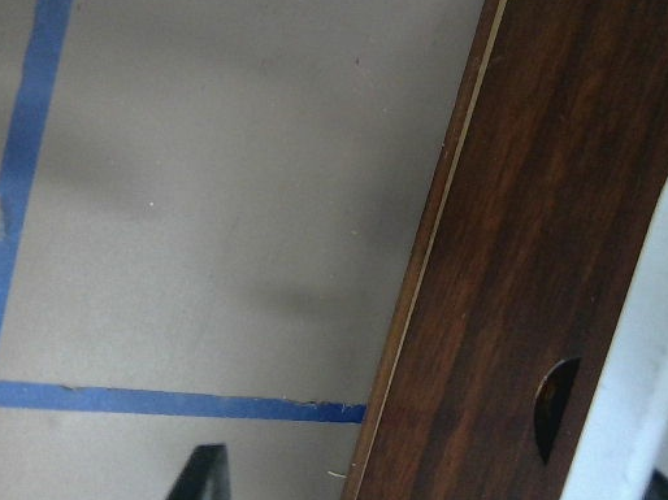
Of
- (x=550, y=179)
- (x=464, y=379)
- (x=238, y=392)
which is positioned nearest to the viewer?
(x=550, y=179)

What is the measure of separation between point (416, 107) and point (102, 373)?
166 millimetres

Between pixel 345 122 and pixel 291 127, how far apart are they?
0.023 metres

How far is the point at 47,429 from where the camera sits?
23.2 centimetres

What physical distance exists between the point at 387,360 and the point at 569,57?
0.151 m

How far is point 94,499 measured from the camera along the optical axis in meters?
0.246

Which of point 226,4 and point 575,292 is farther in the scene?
point 226,4

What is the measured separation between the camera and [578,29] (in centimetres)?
20.7

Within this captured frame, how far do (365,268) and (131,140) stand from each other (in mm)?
111

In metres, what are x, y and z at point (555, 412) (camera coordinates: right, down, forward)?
(0.071, 0.052, 0.190)

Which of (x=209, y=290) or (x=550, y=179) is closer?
(x=550, y=179)

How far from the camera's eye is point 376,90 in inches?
9.80

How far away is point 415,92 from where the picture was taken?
0.842 ft

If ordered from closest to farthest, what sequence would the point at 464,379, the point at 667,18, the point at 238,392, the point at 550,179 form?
the point at 667,18, the point at 550,179, the point at 464,379, the point at 238,392

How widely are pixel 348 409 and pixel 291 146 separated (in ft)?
0.415

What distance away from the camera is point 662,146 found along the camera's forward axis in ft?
0.561

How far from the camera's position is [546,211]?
207 mm

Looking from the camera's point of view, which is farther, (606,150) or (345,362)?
(345,362)

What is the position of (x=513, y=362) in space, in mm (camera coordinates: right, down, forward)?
(63, 40, 209)

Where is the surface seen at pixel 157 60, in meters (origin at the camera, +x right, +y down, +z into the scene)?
(-0.062, -0.067, 0.214)

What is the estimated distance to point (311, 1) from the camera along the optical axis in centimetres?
22.9

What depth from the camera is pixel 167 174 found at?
0.738 ft

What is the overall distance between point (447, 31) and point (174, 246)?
0.478 ft
